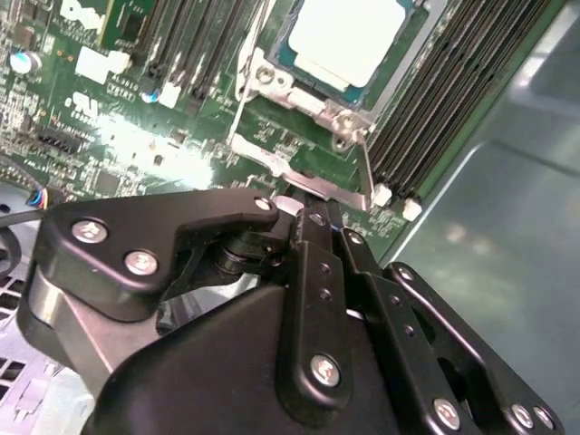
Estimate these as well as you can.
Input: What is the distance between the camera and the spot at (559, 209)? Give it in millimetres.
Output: ~137 millimetres
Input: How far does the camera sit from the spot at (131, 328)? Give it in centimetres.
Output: ~6.7 centimetres
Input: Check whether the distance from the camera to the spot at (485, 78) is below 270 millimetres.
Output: yes
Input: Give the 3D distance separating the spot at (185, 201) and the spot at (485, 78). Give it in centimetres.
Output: ~17.0 centimetres
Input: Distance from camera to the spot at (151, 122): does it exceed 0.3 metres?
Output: no
